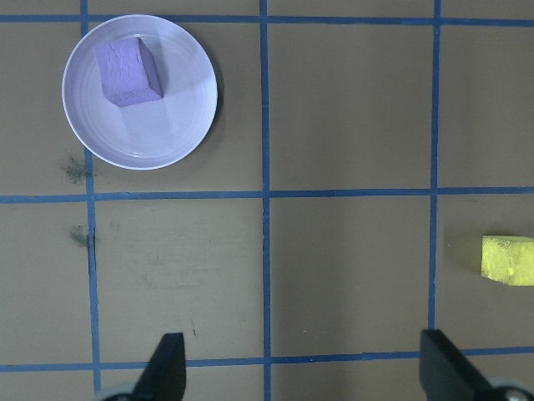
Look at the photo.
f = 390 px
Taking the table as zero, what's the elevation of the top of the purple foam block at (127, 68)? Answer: 2.6 inches
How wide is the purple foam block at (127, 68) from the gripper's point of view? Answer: 2.7 inches
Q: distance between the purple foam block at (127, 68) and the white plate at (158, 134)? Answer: 3.8 inches
